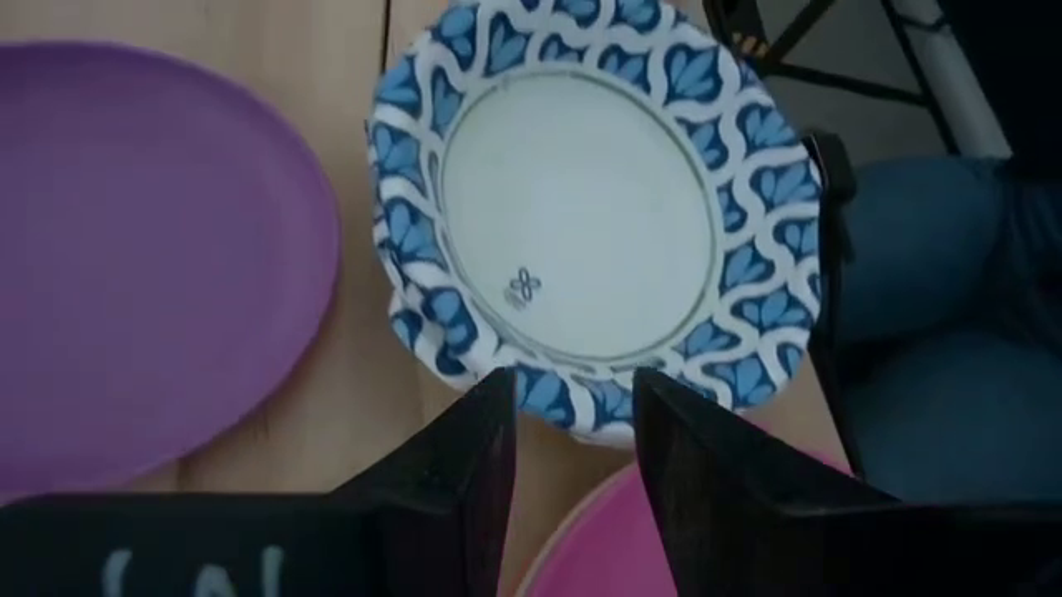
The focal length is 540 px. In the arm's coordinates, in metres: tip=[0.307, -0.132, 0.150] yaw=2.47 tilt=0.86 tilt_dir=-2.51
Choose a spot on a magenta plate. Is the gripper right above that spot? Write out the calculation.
Magenta plate: pixel (611, 544)
Going straight down, the gripper lands at: (454, 496)
Offset right in the image ≈ 0.060 m
Offset up in the image ≈ -0.020 m
Image right, in the arm's axes = (cos(yaw), sin(yaw)) = (cos(2.47), sin(2.47)) = (-0.783, 0.622)
Image up, in the arm's axes = (-sin(yaw), cos(yaw)) = (-0.622, -0.783)
Move = offset right · image right + offset up · image up = 0.060 · (-0.783, 0.622) + (-0.020) · (-0.622, -0.783) = (-0.035, 0.053) m
New position = tip + move = (0.307, -0.132) + (-0.035, 0.053) = (0.272, -0.079) m
Distance to move = √((-0.035)² + 0.053²) = 0.064 m
Lined up (within 0.02 m)? 0.064 ≥ 0.02, so no
